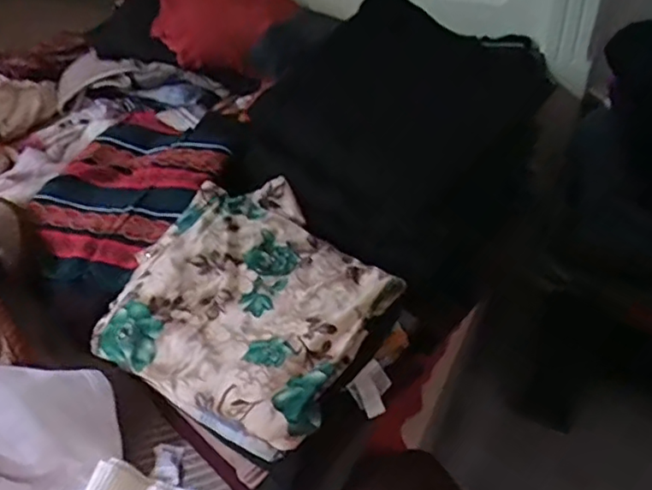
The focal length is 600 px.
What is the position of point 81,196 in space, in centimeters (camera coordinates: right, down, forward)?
(-29.5, -5.8, 72.9)

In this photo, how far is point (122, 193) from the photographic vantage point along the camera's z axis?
28.53 inches

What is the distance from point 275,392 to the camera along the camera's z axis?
46.6cm

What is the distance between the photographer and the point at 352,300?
1.746 feet

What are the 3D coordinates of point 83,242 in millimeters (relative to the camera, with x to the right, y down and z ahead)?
(-271, -2, 676)

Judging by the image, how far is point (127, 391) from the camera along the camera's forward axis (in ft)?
2.00

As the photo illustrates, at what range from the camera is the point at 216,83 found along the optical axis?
91.7 centimetres

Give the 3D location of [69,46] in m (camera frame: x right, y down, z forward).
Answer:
(-0.453, -0.350, 1.069)

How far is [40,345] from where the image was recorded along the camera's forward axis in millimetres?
664

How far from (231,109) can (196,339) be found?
1.543 feet

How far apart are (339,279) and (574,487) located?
31.50 inches

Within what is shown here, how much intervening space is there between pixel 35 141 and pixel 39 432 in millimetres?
512

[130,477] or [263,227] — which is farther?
[263,227]

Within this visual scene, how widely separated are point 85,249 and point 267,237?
8.61 inches

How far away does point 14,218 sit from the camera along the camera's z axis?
0.67 metres

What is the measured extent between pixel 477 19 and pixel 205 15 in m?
0.43

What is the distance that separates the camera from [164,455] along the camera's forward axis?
0.57m

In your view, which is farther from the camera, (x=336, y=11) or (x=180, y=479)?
(x=336, y=11)

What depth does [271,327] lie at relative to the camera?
1.715 feet

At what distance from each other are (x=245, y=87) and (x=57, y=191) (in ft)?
1.04

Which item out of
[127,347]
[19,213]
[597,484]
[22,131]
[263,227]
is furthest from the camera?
[597,484]

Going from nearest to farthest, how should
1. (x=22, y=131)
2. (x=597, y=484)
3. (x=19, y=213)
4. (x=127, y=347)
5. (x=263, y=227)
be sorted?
(x=127, y=347), (x=263, y=227), (x=19, y=213), (x=22, y=131), (x=597, y=484)

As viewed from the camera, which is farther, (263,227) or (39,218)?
(39,218)
